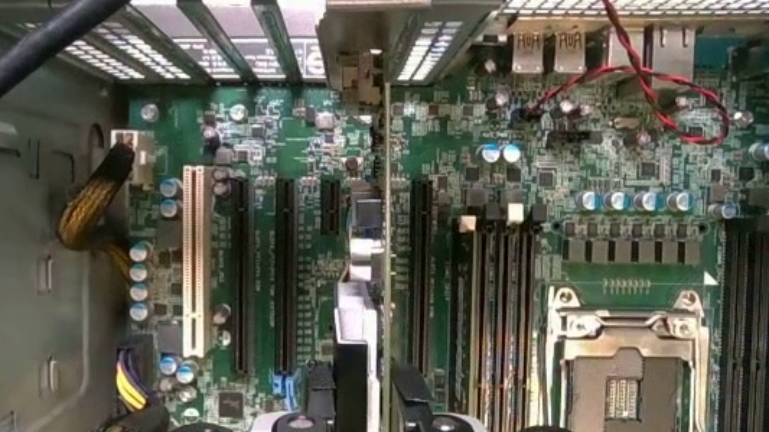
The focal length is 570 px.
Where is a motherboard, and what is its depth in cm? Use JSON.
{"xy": [559, 276], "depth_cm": 25.8}
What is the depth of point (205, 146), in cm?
26.2
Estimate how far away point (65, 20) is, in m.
0.116
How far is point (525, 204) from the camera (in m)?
0.258
